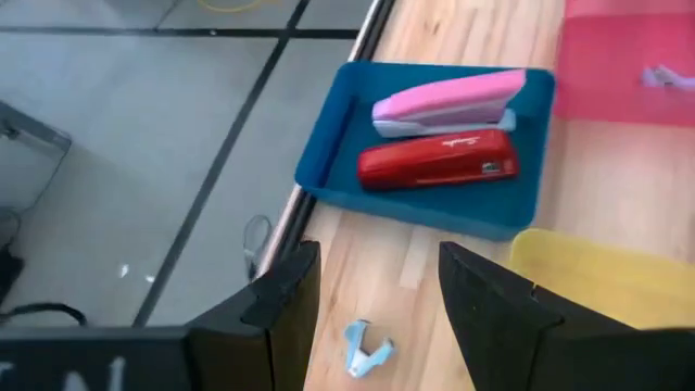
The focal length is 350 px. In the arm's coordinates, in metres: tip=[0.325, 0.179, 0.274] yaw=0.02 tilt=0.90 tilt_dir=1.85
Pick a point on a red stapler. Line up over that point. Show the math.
Red stapler: pixel (441, 161)
Spot straight below the gripper: (451, 351)
Gap right in the picture: about 0.018 m (measured parallel to the ground, though from here the point appears left of the landing spot)
Gap up in the picture: about 0.183 m
Picture right, in the arm's axes = (cos(yaw), sin(yaw)) = (cos(0.02), sin(0.02)) = (1.000, 0.020)
Picture up, in the arm's axes = (-sin(yaw), cos(yaw)) = (-0.020, 1.000)
Move = gap right * picture right + gap up * picture up = 0.018 * (1.000, 0.020) + 0.183 * (-0.020, 1.000) = (0.014, 0.183) m
New position = tip + move = (0.325, 0.179) + (0.014, 0.183) = (0.339, 0.362) m
Distance to move = sqrt(0.014^2 + 0.183^2) = 0.184 m
Lined up before moving (within 0.02 m)? 0.184 >= 0.02, so no
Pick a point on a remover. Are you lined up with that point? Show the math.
Remover: pixel (357, 362)
Spot straight below the gripper: (451, 351)
Gap right in the picture: about -0.092 m
Gap up in the picture: about -0.008 m
Picture right, in the arm's axes = (cos(yaw), sin(yaw)) = (cos(0.02), sin(0.02)) = (1.000, 0.020)
Picture up, in the arm's axes = (-sin(yaw), cos(yaw)) = (-0.020, 1.000)
Move = gap right * picture right + gap up * picture up = -0.092 * (1.000, 0.020) + (-0.008) * (-0.020, 1.000) = (-0.092, -0.010) m
New position = tip + move = (0.325, 0.179) + (-0.092, -0.010) = (0.233, 0.169) m
Distance to move = sqrt((-0.092)^2 + (-0.010)^2) = 0.093 m
Lined up (within 0.02 m)? 0.093 >= 0.02, so no
